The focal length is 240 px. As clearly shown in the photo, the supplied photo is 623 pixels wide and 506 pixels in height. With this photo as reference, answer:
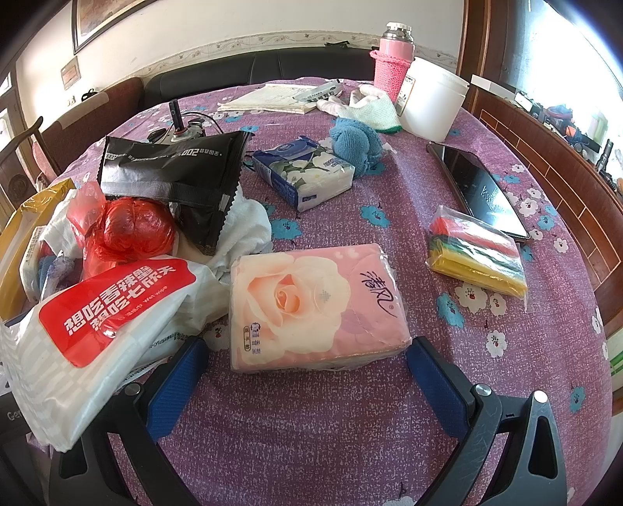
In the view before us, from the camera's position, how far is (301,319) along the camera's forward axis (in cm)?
9.5

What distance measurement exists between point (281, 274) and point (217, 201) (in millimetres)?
55

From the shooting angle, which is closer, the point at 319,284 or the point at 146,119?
the point at 319,284

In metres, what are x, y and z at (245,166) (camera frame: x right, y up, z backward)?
(-0.060, 0.098, -0.211)

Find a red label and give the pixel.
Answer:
(97,323)

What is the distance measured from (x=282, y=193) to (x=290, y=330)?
0.374 feet

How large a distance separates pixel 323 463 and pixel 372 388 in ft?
0.139

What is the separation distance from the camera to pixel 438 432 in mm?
82

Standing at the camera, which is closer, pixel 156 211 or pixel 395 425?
pixel 395 425

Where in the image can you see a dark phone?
[479,191]

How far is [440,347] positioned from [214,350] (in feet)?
0.385

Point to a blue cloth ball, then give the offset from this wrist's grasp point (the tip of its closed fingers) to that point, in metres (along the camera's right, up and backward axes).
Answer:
(354,143), offset (0.036, 0.137, -0.042)

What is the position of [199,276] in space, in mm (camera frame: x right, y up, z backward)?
(-52, -4, -107)

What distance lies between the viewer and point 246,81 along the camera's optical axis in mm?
1054

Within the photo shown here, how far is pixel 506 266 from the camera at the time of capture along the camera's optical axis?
0.120 metres

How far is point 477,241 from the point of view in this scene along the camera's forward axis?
0.412ft

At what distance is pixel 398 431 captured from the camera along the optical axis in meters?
0.085

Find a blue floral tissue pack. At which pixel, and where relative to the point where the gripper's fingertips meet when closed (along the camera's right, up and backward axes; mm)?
[304,171], offset (-4, 106, -32)

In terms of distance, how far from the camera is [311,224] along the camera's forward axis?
0.163 m

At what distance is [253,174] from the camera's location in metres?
0.202

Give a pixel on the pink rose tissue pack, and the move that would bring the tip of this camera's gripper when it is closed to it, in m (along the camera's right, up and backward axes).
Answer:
[315, 304], offset (0.002, 0.022, 0.030)

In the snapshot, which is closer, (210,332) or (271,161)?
(210,332)
